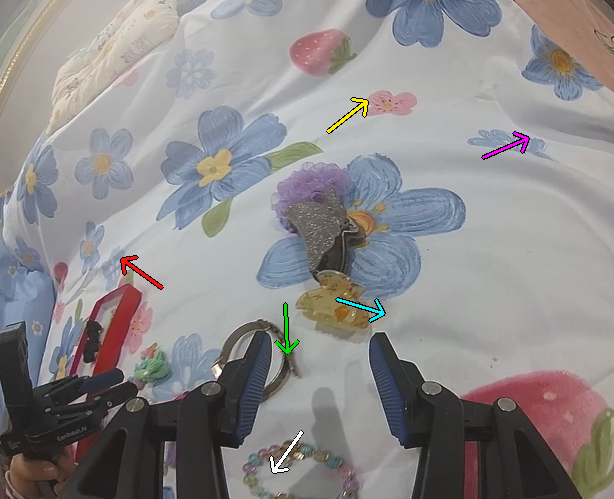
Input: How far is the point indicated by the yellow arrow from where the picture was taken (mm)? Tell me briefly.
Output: 367 mm from the camera.
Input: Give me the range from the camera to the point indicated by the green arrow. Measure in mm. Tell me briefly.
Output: Close to 170 mm.
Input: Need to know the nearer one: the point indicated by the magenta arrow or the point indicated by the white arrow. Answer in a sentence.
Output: I'd say the point indicated by the white arrow.
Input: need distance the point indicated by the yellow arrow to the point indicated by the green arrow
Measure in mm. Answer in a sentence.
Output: That's roughly 376 mm.
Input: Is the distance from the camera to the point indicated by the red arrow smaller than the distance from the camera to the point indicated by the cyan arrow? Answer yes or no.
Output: No
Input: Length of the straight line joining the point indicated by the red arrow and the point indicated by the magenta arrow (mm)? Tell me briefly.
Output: About 692 mm, straight-line.
